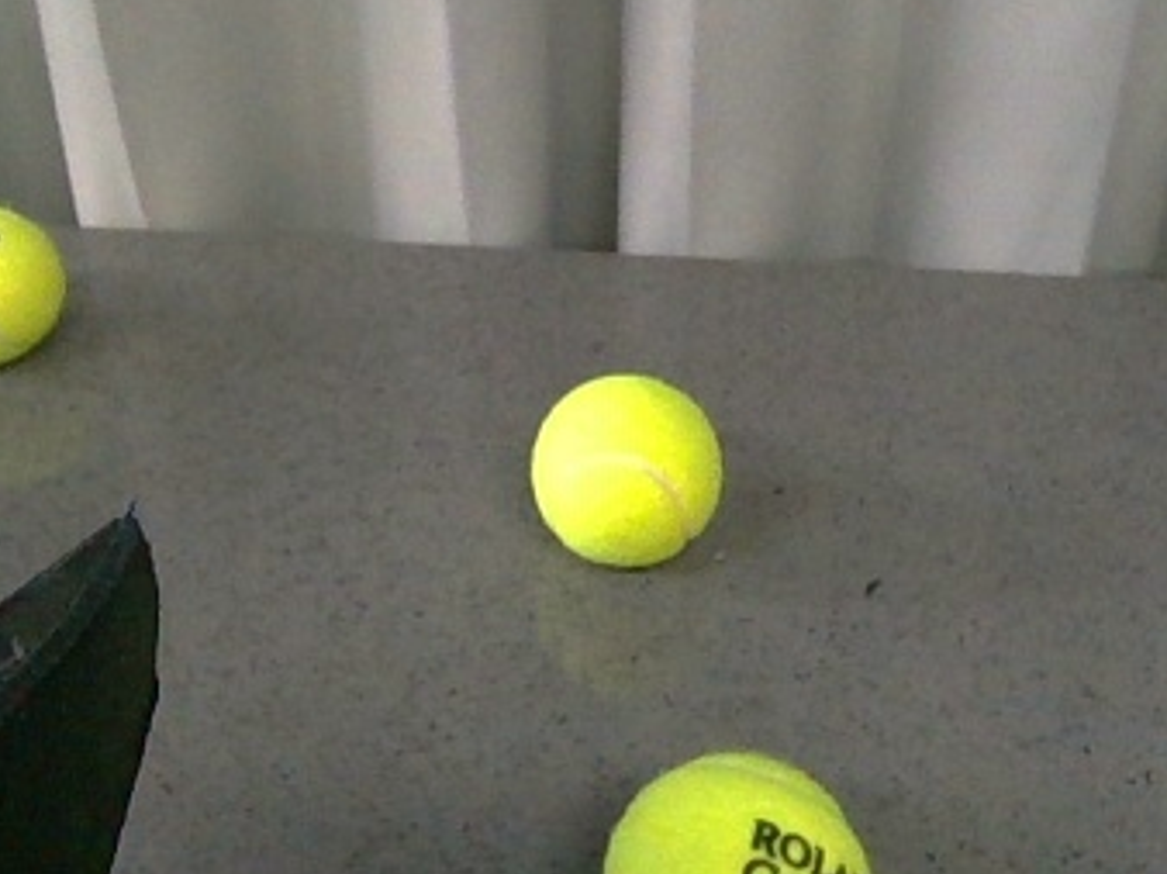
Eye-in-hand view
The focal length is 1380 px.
Q1. How wide should I open the fingers to get around the plain yellow ball @ (630, 464) in centimetres?
A1. approximately 6.5 cm

Q2. Tell me how far into the scene the plain yellow ball @ (630, 464) sits, measured from the camera. [centimetres]
A2. approximately 46.3 cm

